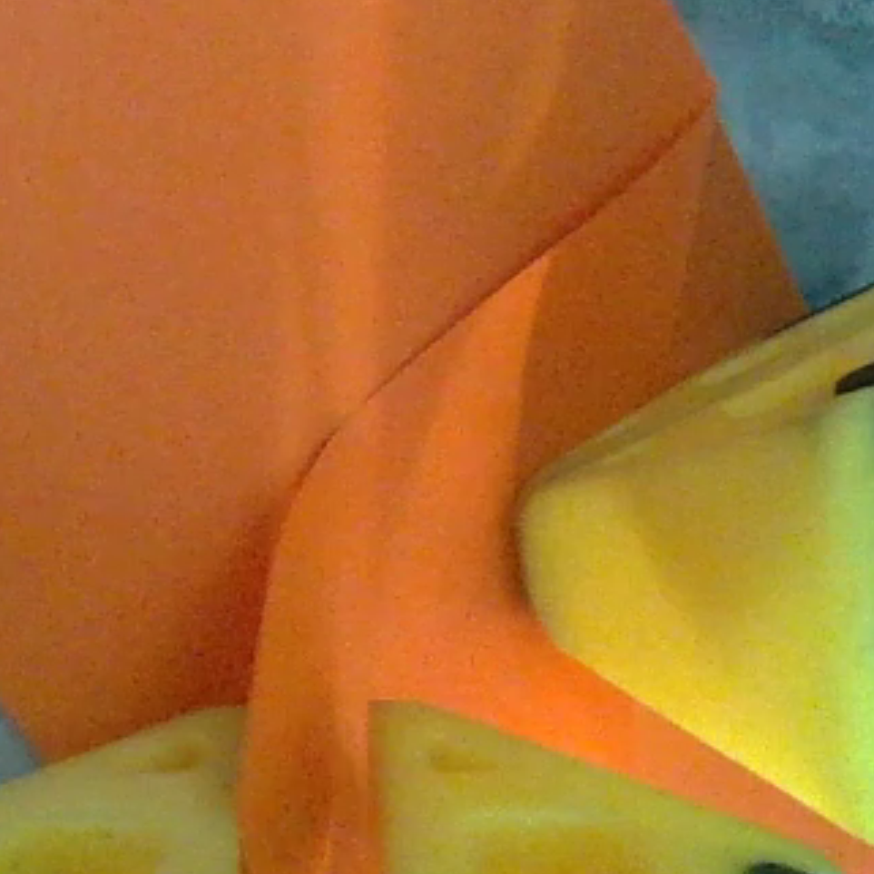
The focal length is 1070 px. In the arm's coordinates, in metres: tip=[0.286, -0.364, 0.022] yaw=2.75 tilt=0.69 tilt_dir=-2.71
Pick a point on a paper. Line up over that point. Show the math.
Paper: pixel (118, 115)
Where the gripper would land: (305, 760)
Offset right in the picture ≈ -0.017 m
Offset up in the picture ≈ 0.056 m
Picture right, in the arm's axes = (cos(yaw), sin(yaw)) = (cos(2.75), sin(2.75)) = (-0.924, 0.382)
Picture up, in the arm's axes = (-sin(yaw), cos(yaw)) = (-0.382, -0.924)
Move = offset right × picture right + offset up × picture up = -0.017 × (-0.924, 0.382) + 0.056 × (-0.382, -0.924) = (-0.006, -0.058) m
Goal = tip + move = (0.286, -0.364) + (-0.006, -0.058) = (0.280, -0.422) m
Distance to move = √((-0.006)² + (-0.058)²) = 0.058 m
Lined up to begin with (within 0.02 m)? 0.058 ≥ 0.02, so no
